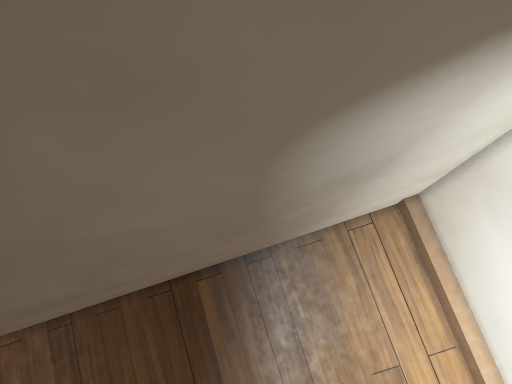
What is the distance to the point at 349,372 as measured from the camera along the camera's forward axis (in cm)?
162.5

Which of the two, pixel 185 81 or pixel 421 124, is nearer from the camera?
pixel 185 81

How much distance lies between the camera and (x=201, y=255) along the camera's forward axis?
136.6 centimetres

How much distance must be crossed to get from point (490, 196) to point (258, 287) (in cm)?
104.4

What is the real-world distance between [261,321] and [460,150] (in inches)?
44.91

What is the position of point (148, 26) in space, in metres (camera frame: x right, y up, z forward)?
(-0.075, 0.115, 0.254)

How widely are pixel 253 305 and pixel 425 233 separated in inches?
33.56

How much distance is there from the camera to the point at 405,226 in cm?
175.4

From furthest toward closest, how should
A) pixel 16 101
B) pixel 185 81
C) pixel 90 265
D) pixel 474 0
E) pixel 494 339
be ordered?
pixel 494 339 → pixel 90 265 → pixel 474 0 → pixel 185 81 → pixel 16 101

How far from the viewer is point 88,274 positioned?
1.027 meters

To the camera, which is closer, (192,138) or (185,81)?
(185,81)

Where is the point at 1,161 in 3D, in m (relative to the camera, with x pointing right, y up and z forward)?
(-0.248, 0.030, 0.355)

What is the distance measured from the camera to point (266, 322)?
1708 mm

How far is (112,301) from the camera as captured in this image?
1.799 metres

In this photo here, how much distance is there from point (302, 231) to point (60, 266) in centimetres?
104.5

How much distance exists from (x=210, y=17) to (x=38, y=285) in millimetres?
951

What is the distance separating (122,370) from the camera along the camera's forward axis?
1717mm

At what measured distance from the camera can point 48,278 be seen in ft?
2.997

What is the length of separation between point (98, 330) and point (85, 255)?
3.823 feet

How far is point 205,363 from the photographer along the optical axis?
1690 mm

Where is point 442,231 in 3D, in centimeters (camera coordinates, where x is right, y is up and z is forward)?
(79.5, -16.8, 155.2)

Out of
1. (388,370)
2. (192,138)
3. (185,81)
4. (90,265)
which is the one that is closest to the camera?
(185,81)

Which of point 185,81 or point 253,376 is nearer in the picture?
point 185,81
